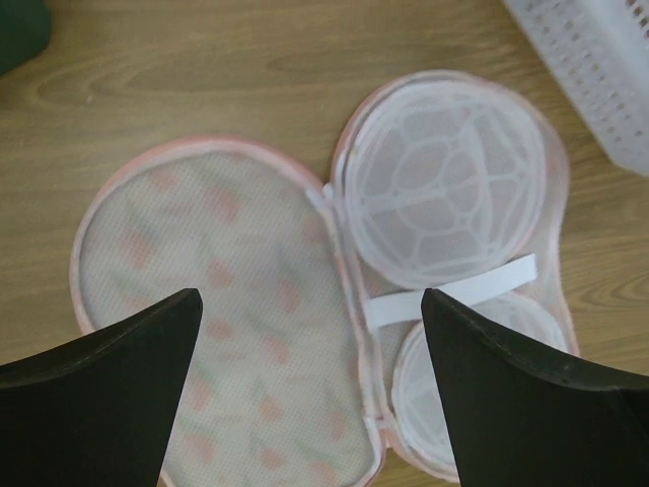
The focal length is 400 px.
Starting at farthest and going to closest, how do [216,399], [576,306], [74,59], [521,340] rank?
1. [576,306]
2. [216,399]
3. [74,59]
4. [521,340]

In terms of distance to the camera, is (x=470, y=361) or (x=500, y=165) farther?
(x=500, y=165)

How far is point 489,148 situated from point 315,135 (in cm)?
12.9

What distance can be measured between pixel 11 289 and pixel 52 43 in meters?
0.170

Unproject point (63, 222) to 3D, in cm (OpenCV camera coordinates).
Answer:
(-18.5, -1.8, 27.5)

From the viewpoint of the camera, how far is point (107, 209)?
275mm

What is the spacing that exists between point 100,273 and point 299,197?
153 millimetres

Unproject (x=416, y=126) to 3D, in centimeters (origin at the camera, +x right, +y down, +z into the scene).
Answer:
(6.3, -8.6, 28.1)

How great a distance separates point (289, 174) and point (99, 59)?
0.479ft

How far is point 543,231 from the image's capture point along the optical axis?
12.08 inches

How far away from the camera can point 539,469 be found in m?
0.071

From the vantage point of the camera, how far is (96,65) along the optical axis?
26.2cm

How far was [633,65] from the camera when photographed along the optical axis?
0.688 ft

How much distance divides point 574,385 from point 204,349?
0.917ft

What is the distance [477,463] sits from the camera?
0.322ft

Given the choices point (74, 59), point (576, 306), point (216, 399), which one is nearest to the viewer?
point (74, 59)

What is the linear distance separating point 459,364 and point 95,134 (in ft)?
0.899

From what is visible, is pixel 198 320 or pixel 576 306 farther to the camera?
pixel 576 306

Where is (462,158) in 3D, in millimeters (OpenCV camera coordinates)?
(102, -67, 297)

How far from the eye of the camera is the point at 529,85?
30.3 cm

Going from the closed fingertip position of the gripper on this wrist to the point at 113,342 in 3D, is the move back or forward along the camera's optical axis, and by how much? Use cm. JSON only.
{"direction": "back", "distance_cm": 5.6}

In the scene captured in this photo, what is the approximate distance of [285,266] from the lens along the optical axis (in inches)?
11.75

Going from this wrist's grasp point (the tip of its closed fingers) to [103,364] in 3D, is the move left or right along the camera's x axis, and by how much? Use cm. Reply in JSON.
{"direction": "left", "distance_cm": 4.3}

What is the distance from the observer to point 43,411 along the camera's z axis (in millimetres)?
68

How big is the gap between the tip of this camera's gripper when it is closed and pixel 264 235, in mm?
152

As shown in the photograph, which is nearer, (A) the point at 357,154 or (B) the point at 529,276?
(A) the point at 357,154

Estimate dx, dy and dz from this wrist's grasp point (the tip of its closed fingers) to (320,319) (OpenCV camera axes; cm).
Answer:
(0.2, 3.6, 15.9)
